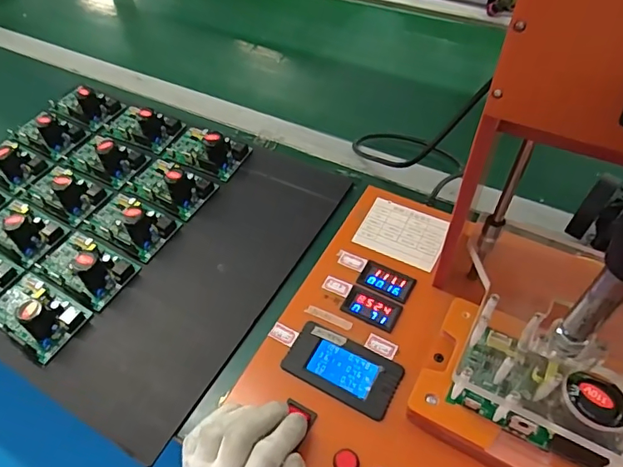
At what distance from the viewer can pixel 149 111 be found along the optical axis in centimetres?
70.9

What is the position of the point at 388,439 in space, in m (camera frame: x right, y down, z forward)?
(0.056, 0.153, 0.365)

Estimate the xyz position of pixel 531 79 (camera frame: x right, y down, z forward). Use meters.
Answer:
(0.119, -0.084, 0.273)

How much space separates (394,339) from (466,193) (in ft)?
0.463

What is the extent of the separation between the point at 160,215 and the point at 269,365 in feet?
0.969

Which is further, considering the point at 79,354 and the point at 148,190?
the point at 148,190

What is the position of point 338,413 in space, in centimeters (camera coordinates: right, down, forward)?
(2.1, 13.8, 37.5)

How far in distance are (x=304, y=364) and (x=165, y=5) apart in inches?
44.85

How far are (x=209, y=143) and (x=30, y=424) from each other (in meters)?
2.008

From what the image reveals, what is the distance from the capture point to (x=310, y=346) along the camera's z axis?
1.350 feet

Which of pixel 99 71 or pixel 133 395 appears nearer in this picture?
pixel 133 395

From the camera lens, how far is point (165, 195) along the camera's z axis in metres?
0.643

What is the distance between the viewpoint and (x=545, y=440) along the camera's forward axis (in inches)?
13.37

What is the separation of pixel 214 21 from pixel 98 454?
6.480ft

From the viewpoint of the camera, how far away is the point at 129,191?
657 mm

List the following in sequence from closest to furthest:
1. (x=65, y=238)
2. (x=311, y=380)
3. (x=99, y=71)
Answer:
(x=311, y=380)
(x=65, y=238)
(x=99, y=71)

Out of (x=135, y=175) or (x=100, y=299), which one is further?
(x=135, y=175)

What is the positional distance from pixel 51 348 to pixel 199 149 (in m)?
0.333

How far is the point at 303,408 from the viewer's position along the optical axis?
0.377 m

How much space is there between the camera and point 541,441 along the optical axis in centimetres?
34.1

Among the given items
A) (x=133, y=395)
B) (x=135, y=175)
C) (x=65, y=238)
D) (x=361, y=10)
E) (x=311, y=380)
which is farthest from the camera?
(x=361, y=10)

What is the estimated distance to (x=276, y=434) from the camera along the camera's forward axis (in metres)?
0.340

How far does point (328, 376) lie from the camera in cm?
39.6
